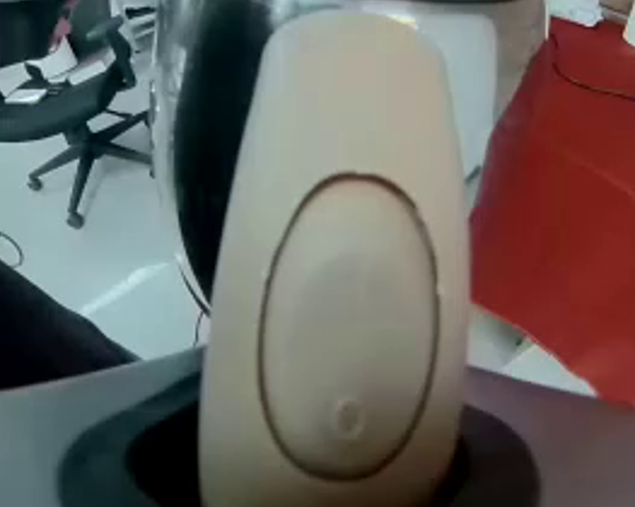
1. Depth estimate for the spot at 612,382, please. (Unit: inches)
About 22.5 inches from the camera.
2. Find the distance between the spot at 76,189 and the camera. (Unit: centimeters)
Roughly 124.6 centimeters from the viewpoint.
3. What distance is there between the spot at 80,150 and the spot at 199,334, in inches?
35.5 inches or so.
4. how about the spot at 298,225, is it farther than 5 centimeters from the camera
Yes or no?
yes
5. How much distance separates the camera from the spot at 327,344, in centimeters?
It's roughly 6.7 centimeters from the lens.
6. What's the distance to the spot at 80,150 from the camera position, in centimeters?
I'd estimate 127.6 centimeters.
